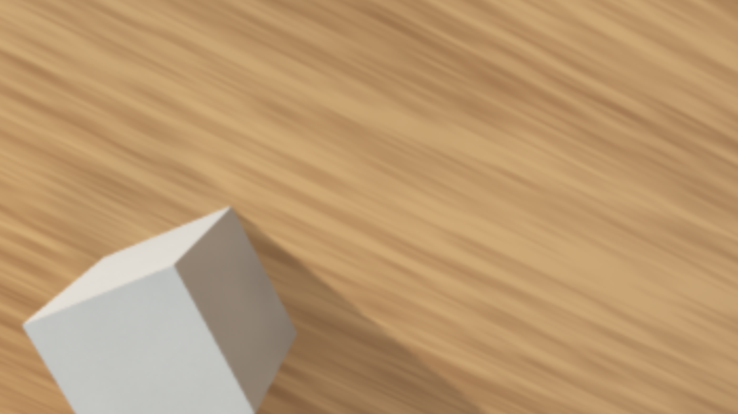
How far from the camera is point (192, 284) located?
6.27 inches

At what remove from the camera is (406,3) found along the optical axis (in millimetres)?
166

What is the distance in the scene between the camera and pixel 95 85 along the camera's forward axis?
0.182 metres

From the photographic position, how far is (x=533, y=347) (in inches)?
7.31

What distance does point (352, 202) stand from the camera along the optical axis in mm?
181

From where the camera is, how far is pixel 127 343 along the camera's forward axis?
16.3 cm

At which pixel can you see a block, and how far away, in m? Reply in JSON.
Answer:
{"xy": [167, 337], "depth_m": 0.161}

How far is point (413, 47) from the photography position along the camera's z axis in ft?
0.552
